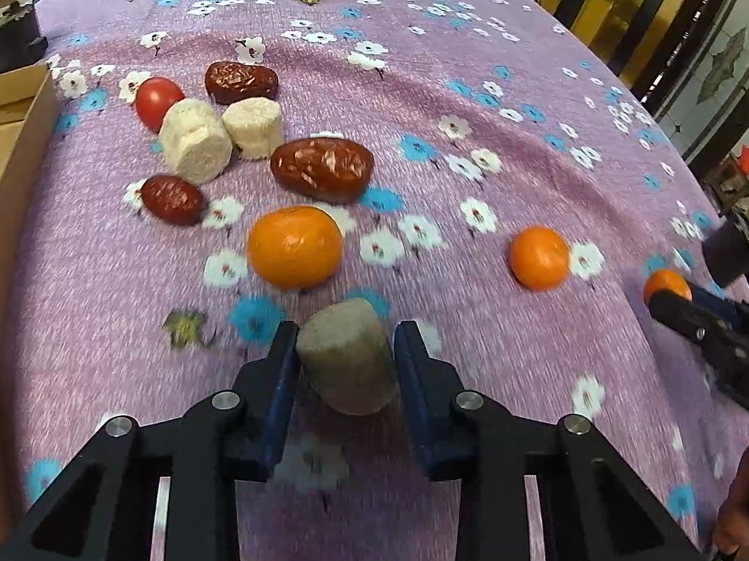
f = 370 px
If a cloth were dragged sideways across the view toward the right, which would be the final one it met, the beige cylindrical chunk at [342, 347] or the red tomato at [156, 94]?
the beige cylindrical chunk
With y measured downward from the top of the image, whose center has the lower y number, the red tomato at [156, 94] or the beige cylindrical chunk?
the red tomato
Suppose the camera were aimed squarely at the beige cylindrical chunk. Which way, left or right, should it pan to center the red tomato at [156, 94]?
left
